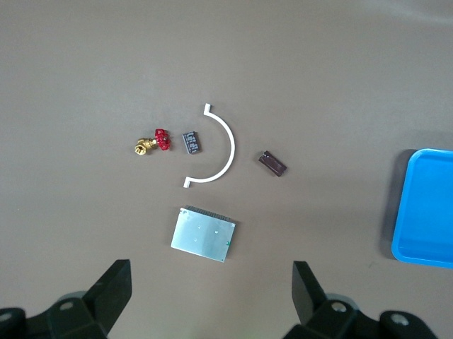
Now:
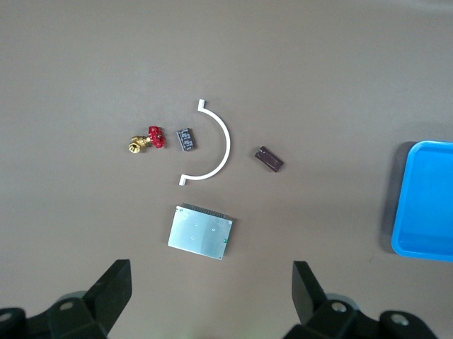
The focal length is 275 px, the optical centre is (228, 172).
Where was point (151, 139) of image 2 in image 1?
[157, 141]
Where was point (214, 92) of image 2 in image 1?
[220, 97]
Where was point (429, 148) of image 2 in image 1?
[430, 156]
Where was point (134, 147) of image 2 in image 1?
[140, 149]
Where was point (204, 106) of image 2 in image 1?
[210, 111]
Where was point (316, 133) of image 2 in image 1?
[319, 139]
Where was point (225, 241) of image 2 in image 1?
[228, 243]
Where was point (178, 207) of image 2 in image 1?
[181, 209]
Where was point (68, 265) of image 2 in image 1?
[70, 265]
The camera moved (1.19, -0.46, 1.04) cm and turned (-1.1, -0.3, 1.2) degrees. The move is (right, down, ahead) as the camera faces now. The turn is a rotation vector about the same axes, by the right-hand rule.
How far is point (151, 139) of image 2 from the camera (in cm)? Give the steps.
In image 1: (157, 141)
Lens distortion: small
With the camera's turn undone = (157, 141) rotated by (1.1, 0.3, -1.2) degrees = (158, 137)
Disparity in x = 158 - 151 = 7 px, too small to triangulate
Estimated depth ≈ 59.2 cm
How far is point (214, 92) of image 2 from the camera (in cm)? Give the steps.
In image 1: (220, 97)
Lens distortion: small
With the camera's turn undone = (220, 97) rotated by (1.1, 0.3, -1.2) degrees = (220, 91)
Disparity in x = 220 - 214 = 6 px, too small to triangulate
Estimated depth ≈ 61.4 cm
